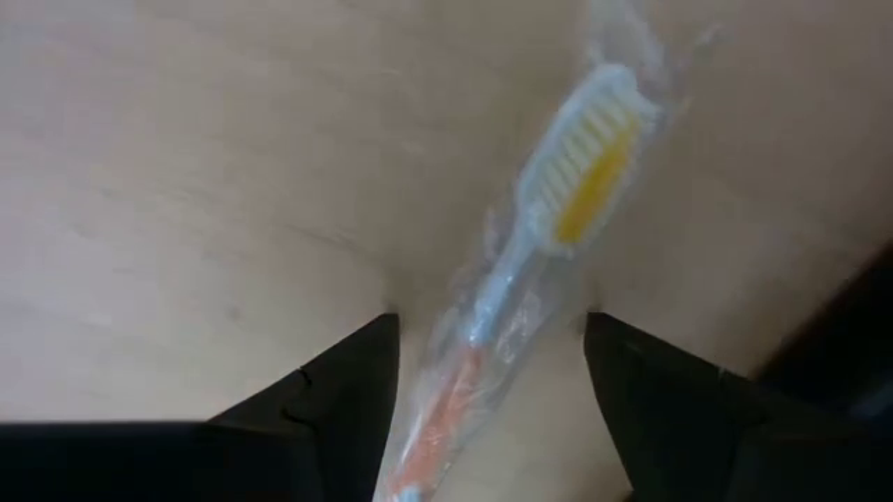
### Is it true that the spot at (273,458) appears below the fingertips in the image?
yes

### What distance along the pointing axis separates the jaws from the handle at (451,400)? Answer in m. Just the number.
0.009

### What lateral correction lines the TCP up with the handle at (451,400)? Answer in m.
0.010 to the left

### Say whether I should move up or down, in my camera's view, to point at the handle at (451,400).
down

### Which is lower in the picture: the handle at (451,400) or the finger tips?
the handle at (451,400)

